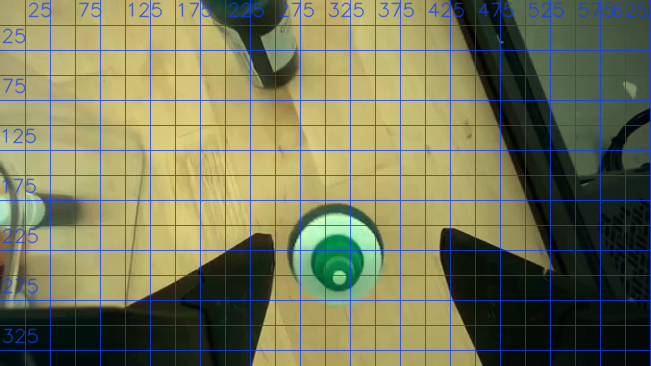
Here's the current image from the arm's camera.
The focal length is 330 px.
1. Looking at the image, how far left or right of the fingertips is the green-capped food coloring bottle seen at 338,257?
0.7 centimetres to the left
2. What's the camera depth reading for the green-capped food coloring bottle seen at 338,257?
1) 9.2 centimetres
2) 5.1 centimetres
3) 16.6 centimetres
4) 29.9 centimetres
1) 9.2 centimetres
